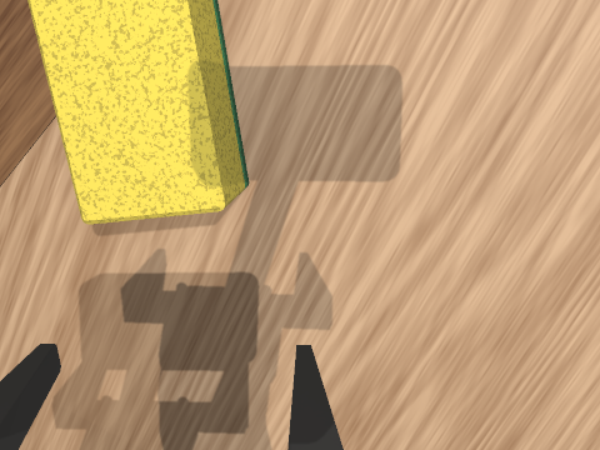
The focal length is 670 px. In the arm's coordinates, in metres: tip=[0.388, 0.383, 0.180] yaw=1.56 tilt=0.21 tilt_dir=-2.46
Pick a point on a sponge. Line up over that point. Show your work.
Sponge: at (143, 105)
Where the gripper would land: (292, 200)
Error right in the image ≈ -0.047 m
Error up in the image ≈ 0.045 m
Image right, in the arm's axes = (cos(yaw), sin(yaw)) = (cos(1.56), sin(1.56)) = (0.011, 1.000)
Image up, in the arm's axes = (-sin(yaw), cos(yaw)) = (-1.000, 0.011)
Move = error right · image right + error up · image up = -0.047 · (0.011, 1.000) + 0.045 · (-1.000, 0.011) = (-0.046, -0.047) m
Goal = tip + move = (0.388, 0.383) + (-0.046, -0.047) = (0.342, 0.336) m
Distance to move = √((-0.046)² + (-0.047)²) = 0.066 m
Already lined up (within 0.02 m)? 0.066 ≥ 0.02, so no
